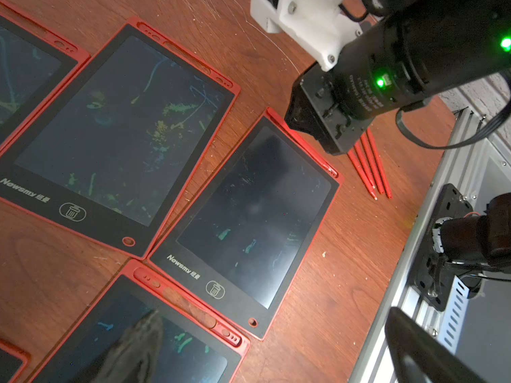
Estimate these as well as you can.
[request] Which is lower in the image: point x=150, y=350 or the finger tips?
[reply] In the image, point x=150, y=350 appears lower than the finger tips.
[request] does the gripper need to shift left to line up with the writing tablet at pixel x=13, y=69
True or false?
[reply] true
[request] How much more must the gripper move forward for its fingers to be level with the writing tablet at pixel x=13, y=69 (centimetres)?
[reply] That'd be 17.4 cm.
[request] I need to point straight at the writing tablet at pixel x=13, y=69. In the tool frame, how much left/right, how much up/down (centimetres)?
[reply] It's 24.6 cm left and 8.3 cm up.
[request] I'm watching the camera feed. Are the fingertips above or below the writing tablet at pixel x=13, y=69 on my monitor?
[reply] The fingertips appear below the writing tablet at pixel x=13, y=69 in the picture.
